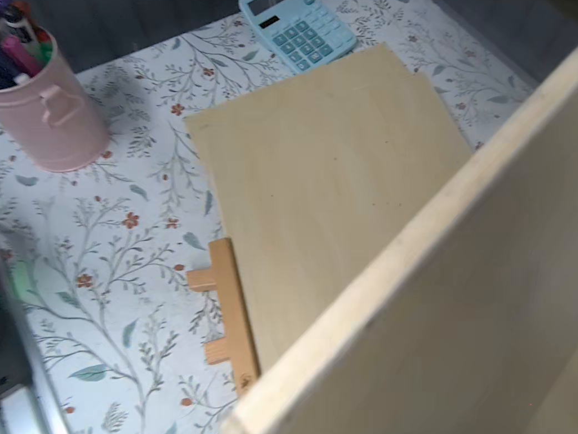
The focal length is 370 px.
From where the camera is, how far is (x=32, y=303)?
1.349ft

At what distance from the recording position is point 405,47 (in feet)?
1.975

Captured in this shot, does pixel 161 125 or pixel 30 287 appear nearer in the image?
pixel 30 287

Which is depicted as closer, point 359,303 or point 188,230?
point 359,303

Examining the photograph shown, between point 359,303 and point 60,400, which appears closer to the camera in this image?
point 359,303

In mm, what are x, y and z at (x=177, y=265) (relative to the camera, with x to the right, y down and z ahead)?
(-119, 52, 426)

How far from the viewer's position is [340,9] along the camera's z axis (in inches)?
25.57

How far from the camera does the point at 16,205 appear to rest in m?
0.470

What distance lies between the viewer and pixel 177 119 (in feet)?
1.747

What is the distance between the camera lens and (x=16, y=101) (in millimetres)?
409

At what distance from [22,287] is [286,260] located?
277 mm

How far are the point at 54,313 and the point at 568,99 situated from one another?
45.6 centimetres

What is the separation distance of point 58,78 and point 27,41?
39 millimetres

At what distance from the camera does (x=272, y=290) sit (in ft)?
1.173

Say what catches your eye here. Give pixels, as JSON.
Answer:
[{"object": "raised board", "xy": [509, 276]}]

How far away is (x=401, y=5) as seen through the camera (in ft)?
2.141

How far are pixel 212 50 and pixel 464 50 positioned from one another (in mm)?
392

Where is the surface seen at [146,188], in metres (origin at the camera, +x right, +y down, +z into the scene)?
(-0.166, -0.028, 0.478)
